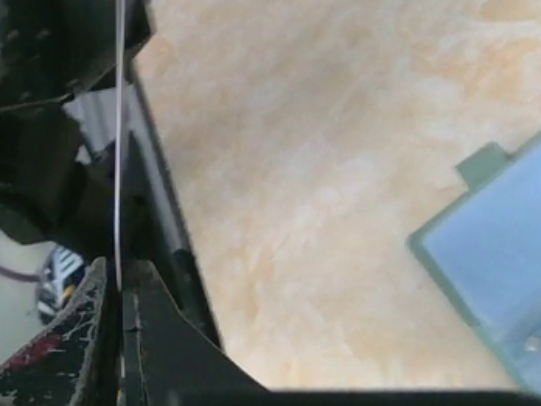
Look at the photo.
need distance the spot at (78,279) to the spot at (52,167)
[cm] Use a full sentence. Between the spot at (78,279) and the spot at (52,167), the distance is 13.3 cm.
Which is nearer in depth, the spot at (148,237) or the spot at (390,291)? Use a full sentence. Of the spot at (148,237) and the spot at (390,291), the camera is closer to the spot at (390,291).
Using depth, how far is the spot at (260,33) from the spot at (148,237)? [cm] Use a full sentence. In the real scene, the spot at (260,33) and the spot at (148,237) are separated by 18.0 cm, point to point.
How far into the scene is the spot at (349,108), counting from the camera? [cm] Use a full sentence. Along the camera's viewing axis, the spot at (349,108) is 43.3 cm out.
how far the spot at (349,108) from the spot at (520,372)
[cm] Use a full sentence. The real-world distance between the spot at (349,108) and the spot at (520,372) is approximately 19.3 cm.
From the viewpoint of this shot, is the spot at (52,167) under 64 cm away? Yes.
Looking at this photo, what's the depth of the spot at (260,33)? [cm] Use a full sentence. In this image, the depth of the spot at (260,33) is roughly 52.5 cm.
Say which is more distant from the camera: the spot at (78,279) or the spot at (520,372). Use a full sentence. In terms of distance to the camera, between the spot at (78,279) and the spot at (520,372) the larger belongs to the spot at (78,279).
